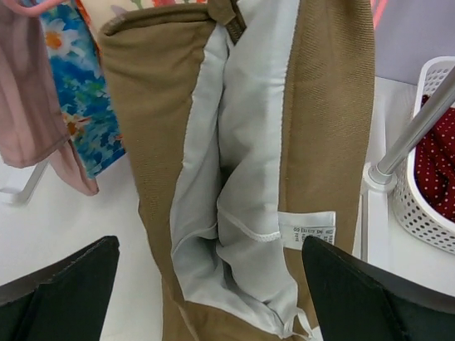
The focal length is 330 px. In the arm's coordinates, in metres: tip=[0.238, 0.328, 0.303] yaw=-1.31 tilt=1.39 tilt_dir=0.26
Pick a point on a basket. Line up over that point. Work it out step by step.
Basket: pixel (415, 215)
Where the gripper would land: (207, 335)
Gap right in the picture ≈ 0.283 m
Gap up in the picture ≈ 0.147 m
Picture right, in the arm's axes = (cos(yaw), sin(yaw)) = (cos(-1.31), sin(-1.31)) = (0.258, -0.966)
Picture up, in the arm's axes = (-sin(yaw), cos(yaw)) = (0.966, 0.258)
Move = gap right × picture right + gap up × picture up = 0.283 × (0.258, -0.966) + 0.147 × (0.966, 0.258) = (0.215, -0.235) m
Target = tip + move = (0.238, 0.328) + (0.215, -0.235) = (0.453, 0.093) m
Distance to move = √(0.215² + (-0.235)²) = 0.319 m
Lined up to begin with (within 0.02 m)? 0.319 ≥ 0.02, so no
